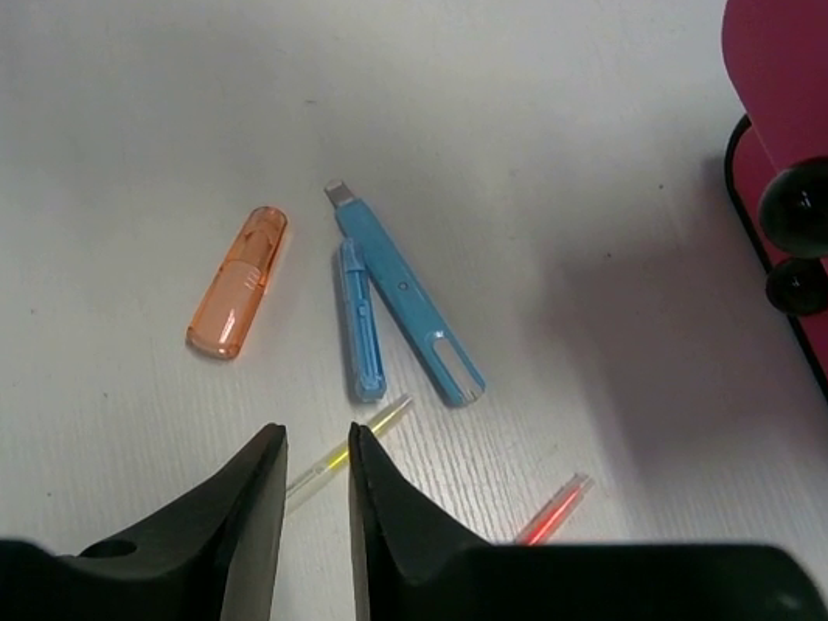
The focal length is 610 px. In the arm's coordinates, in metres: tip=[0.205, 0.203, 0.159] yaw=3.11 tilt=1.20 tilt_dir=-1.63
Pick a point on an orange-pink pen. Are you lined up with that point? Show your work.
Orange-pink pen: pixel (536, 533)
Spot straight below the gripper: (312, 501)
Gap right in the image ≈ 0.105 m
Gap up in the image ≈ -0.015 m
Image right, in the arm's axes = (cos(yaw), sin(yaw)) = (cos(3.11), sin(3.11)) = (-1.000, 0.032)
Image up, in the arm's axes = (-sin(yaw), cos(yaw)) = (-0.032, -1.000)
Move = gap right * image right + gap up * image up = 0.105 * (-1.000, 0.032) + (-0.015) * (-0.032, -1.000) = (-0.105, 0.018) m
Target = tip + move = (0.205, 0.203) + (-0.105, 0.018) = (0.100, 0.221) m
Length of the move = sqrt((-0.105)^2 + 0.018^2) = 0.107 m
Lined up (within 0.02 m)? 0.107 >= 0.02, so no
